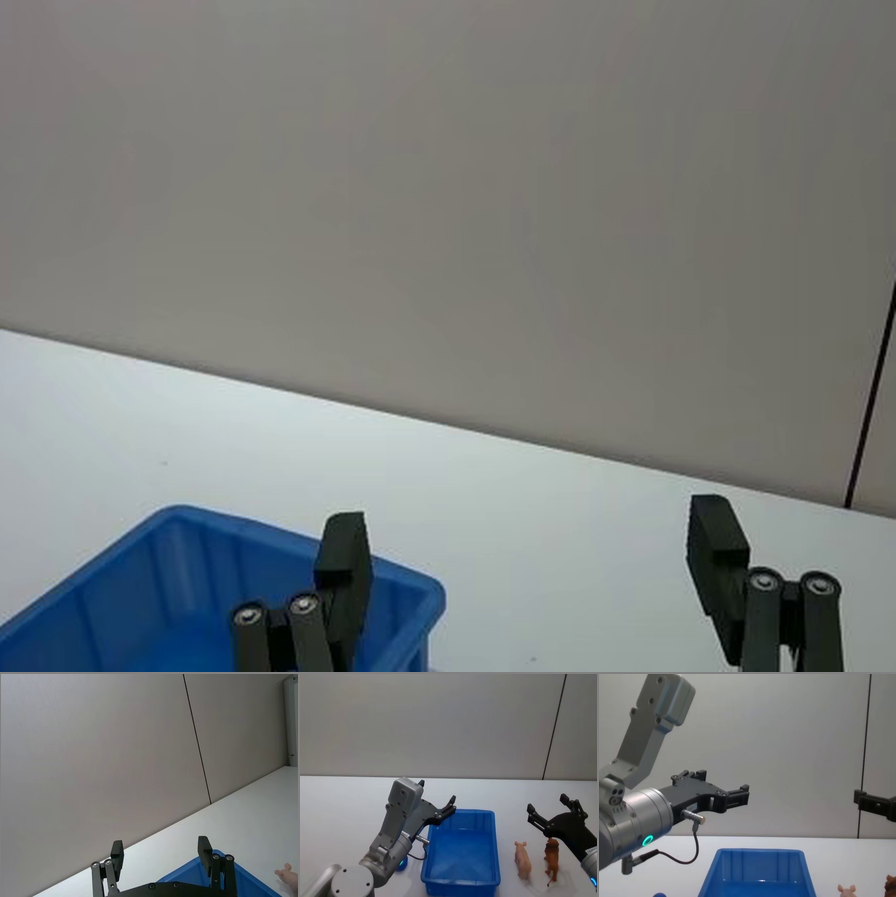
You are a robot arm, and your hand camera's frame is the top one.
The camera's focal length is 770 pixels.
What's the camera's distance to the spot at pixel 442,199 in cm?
59.4 cm
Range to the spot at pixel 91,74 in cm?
69.4 cm
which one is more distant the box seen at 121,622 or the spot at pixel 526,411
the spot at pixel 526,411
